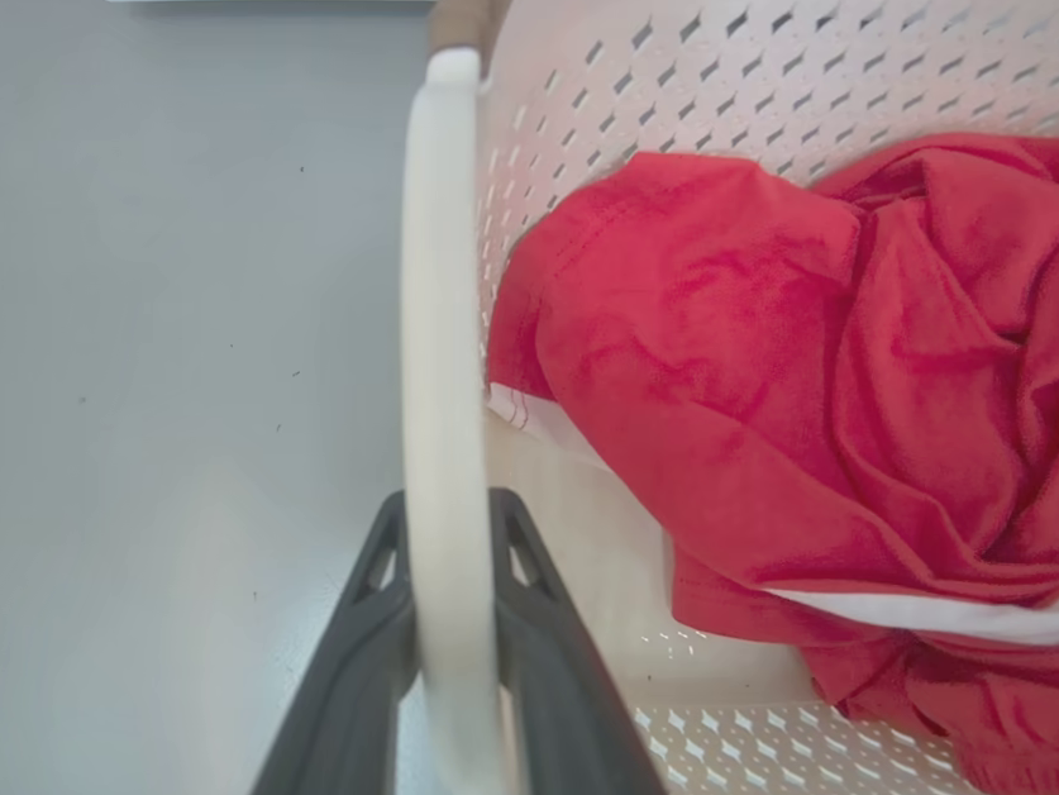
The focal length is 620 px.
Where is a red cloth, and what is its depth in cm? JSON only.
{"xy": [901, 372], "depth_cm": 18.5}
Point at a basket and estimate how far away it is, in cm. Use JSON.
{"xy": [795, 71], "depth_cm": 17.1}
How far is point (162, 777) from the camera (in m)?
0.23
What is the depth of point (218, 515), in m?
0.24
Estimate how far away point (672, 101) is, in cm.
17.8
